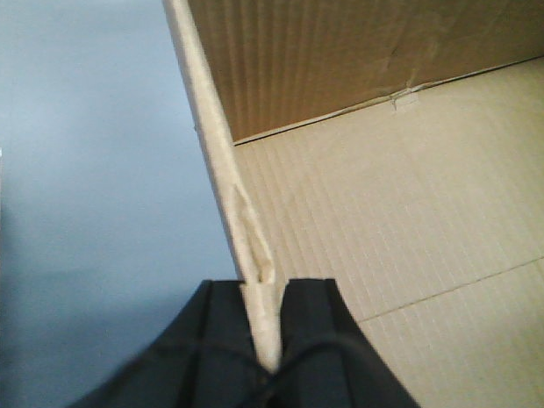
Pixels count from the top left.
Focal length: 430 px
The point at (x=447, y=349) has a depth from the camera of 0.279 m.
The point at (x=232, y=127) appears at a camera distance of 0.294 m.
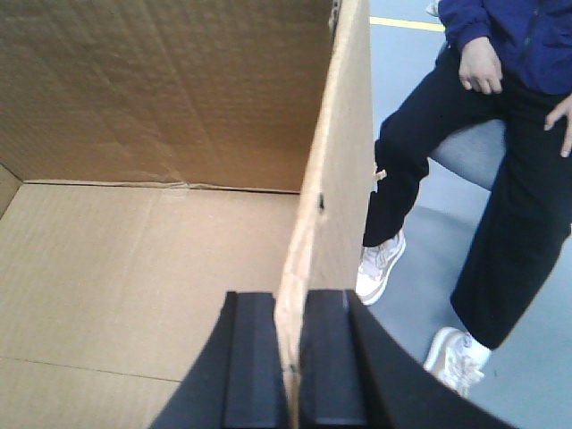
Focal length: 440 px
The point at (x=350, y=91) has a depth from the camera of 0.171 m.
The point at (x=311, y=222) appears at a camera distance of 0.116 m.
